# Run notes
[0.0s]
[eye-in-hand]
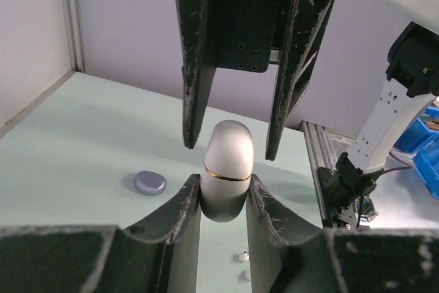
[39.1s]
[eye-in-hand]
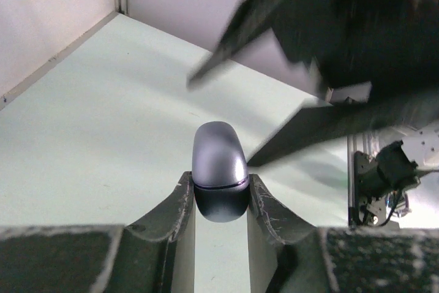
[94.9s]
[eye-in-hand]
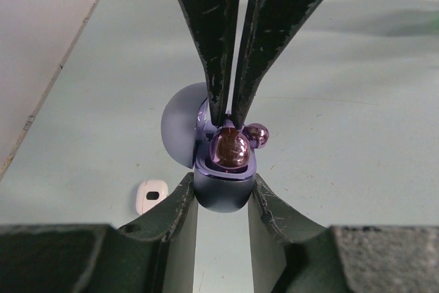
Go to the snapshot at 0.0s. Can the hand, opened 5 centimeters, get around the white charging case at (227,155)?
yes
